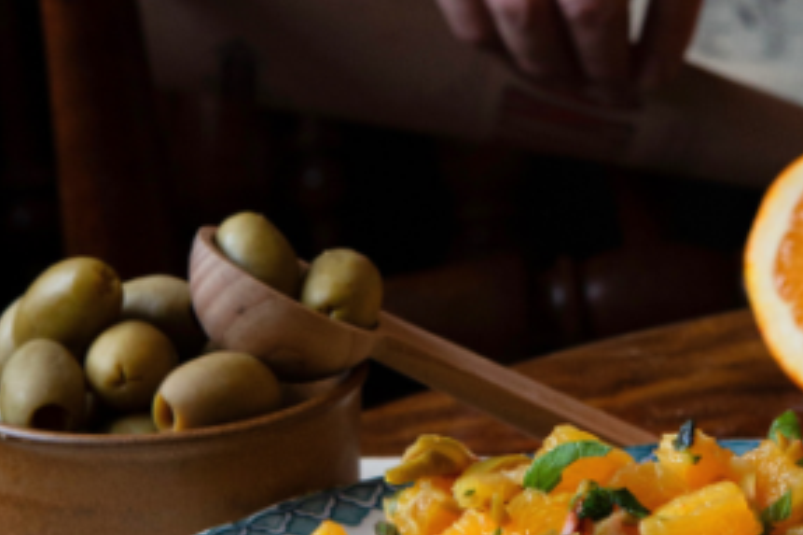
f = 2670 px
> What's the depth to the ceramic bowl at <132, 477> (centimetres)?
I'd say 58.5 cm.
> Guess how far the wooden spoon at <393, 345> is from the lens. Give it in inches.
Estimated at 24.4 in.
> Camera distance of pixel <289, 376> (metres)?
Its depth is about 0.609 m.
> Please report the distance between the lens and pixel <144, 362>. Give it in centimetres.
It's 59.6 cm away.
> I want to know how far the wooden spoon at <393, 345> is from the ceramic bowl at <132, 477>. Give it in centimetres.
Estimated: 6.8 cm.
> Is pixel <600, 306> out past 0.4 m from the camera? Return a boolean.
true
